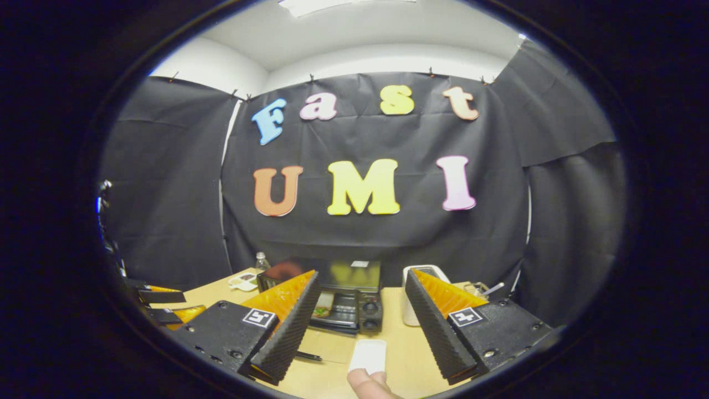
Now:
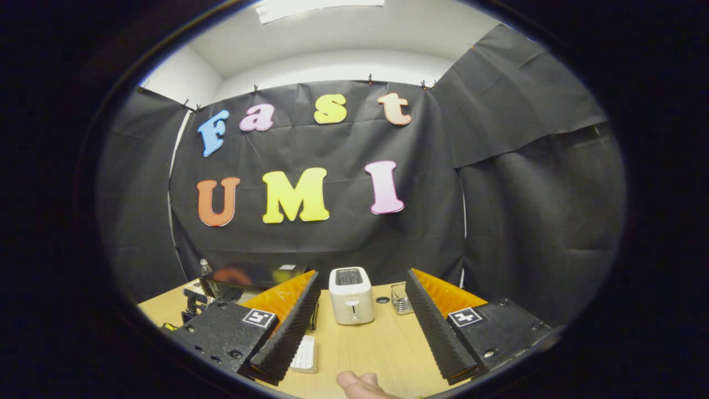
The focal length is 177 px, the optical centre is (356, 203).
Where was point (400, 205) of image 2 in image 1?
[471, 202]
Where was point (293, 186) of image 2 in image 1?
[362, 177]
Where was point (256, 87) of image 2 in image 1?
[312, 77]
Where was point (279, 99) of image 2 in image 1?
[341, 88]
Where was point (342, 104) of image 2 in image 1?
[408, 95]
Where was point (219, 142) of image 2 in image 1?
[278, 130]
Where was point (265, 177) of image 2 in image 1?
[331, 167]
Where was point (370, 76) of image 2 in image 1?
[430, 69]
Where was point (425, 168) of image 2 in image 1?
[494, 166]
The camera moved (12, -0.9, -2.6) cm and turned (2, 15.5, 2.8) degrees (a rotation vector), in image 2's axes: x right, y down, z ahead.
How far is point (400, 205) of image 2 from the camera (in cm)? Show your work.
In image 1: (471, 202)
Lens distortion: too large to triangulate
Depth ≈ 87.7 cm
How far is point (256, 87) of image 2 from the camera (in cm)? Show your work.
In image 1: (312, 77)
Lens distortion: too large to triangulate
Depth ≈ 84.1 cm
